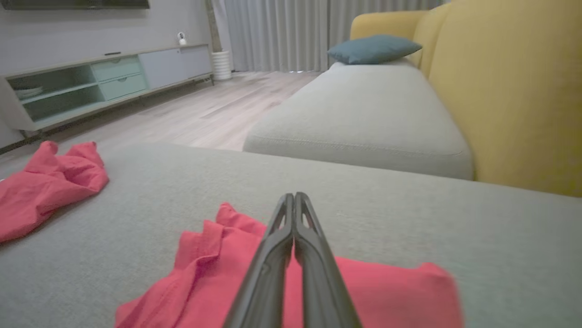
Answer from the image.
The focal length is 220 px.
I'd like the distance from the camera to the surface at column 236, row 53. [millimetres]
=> about 3734 millimetres
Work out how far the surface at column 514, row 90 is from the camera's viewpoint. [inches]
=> about 15.1 inches
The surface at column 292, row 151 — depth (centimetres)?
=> about 54.9 centimetres
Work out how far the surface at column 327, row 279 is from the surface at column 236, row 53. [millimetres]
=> about 4376 millimetres
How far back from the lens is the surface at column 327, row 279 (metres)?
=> about 0.062 metres
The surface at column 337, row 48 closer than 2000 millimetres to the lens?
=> yes
